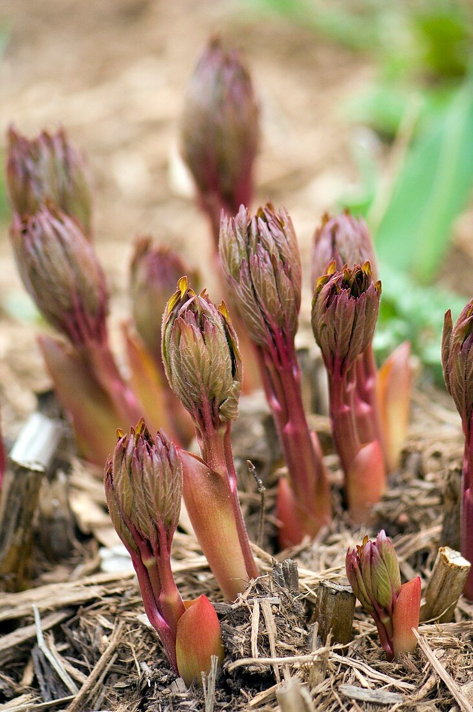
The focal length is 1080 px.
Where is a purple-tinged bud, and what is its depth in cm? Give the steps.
Location: (149, 520)
Opposite edges: (141, 420), (175, 670)
Apparent size = √((175 - 141)² + (670 - 420)²) = 252 px
Physical size ≈ 8.4 cm
Depth = focal length · physical size / apparent size = 1080 · 8.4 / 252 = 36.0 cm
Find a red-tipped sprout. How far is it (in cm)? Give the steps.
Location: (274, 346)
Opposite edges: (242, 206), (310, 534)
Apparent size = √((310 - 242)² + (534 - 206)²) = 335 px
Physical size ≈ 12.2 cm
Depth = focal length · physical size / apparent size = 1080 · 12.2 / 335 = 39.3 cm
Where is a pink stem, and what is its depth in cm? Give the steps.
Location: (294, 426)
Opposite edges: (274, 335), (320, 519)
Apparent size = √((320 - 274)² + (519 - 335)²) = 190 px
Physical size ≈ 7.3 cm
Depth = focal length · physical size / apparent size = 1080 · 7.3 / 190 = 41.5 cm
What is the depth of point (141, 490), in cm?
35.6
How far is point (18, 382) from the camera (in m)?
0.620
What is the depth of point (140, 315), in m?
0.488
